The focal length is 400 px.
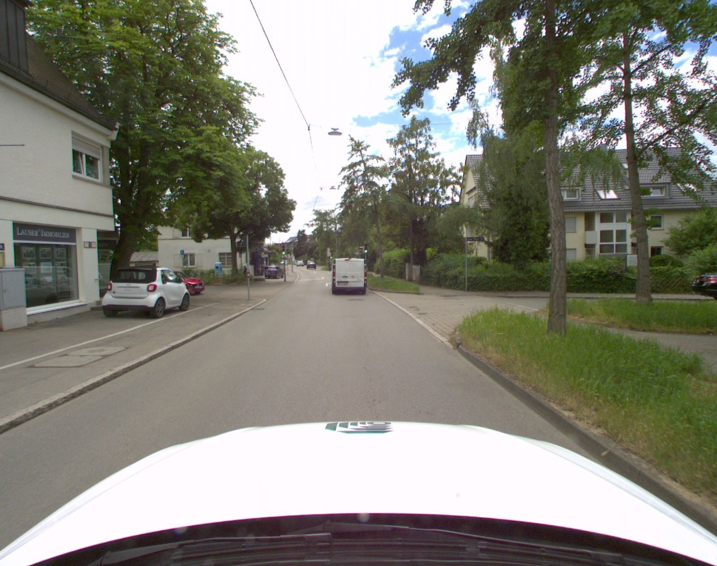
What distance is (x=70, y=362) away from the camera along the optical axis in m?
6.62

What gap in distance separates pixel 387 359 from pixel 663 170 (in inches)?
396

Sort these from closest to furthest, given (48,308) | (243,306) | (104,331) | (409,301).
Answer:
(104,331) < (48,308) < (243,306) < (409,301)

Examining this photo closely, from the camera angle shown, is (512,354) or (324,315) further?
(324,315)

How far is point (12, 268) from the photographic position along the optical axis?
32.5 feet

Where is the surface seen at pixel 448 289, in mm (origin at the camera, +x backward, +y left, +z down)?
(-23516, -5232, 325)

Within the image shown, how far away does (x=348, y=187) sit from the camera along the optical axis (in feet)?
92.4

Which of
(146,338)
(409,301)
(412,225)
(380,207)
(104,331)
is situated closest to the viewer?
(146,338)

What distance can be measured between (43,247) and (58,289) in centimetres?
159

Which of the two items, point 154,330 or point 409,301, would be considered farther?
point 409,301

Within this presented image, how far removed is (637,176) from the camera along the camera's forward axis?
1096cm

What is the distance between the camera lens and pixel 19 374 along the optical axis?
592 centimetres

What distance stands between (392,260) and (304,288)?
565 inches

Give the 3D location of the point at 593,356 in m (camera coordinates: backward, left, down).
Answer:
(-4.63, -2.66, 0.82)

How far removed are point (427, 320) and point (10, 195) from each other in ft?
37.2

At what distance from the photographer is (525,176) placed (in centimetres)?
1939

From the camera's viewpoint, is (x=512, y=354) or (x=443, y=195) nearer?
(x=512, y=354)

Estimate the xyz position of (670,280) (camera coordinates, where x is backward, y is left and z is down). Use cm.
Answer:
(-1875, -1438, -13)

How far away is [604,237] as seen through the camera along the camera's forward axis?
3482cm

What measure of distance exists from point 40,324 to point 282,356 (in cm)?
801

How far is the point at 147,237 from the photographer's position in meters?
20.7

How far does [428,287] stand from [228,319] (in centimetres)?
1508

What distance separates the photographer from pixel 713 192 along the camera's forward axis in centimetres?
3485
